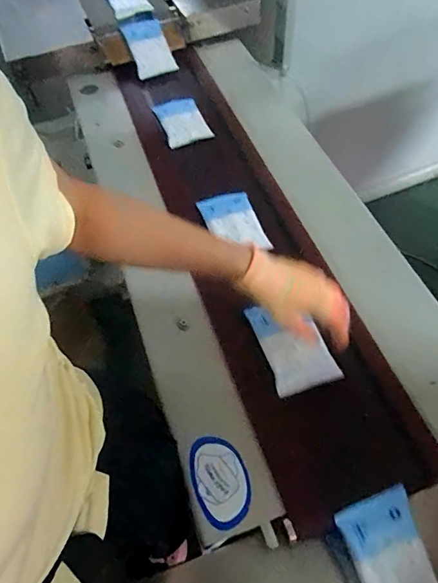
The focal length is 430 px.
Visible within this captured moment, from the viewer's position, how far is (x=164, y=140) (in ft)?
2.696

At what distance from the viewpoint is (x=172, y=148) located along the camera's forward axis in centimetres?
81.3

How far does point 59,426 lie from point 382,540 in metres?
0.400

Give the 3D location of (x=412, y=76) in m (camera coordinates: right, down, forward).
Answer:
(0.723, -0.805, 1.620)

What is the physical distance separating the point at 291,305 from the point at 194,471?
229mm

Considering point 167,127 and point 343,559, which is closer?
point 343,559

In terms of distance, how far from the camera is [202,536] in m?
0.482

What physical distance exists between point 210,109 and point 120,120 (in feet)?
0.606

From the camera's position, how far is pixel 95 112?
89.5 cm

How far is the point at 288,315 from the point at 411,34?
1483mm

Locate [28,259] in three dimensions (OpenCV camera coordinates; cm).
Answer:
(-10.6, -1.8, 24.2)

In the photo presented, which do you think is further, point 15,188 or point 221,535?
point 221,535

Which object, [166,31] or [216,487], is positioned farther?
[166,31]

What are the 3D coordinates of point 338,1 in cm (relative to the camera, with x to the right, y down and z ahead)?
(41.5, -100.9, 150.7)

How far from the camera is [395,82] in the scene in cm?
166.2

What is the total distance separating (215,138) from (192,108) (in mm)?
101

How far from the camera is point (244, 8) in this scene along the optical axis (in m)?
0.973

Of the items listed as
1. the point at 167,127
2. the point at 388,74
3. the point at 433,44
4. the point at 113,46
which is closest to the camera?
the point at 167,127

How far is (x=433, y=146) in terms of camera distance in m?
1.724

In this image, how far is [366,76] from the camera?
1.719 m

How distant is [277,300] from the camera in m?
0.477

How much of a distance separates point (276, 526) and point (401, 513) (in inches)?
5.52

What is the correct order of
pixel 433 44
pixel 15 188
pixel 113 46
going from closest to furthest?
pixel 15 188 → pixel 113 46 → pixel 433 44
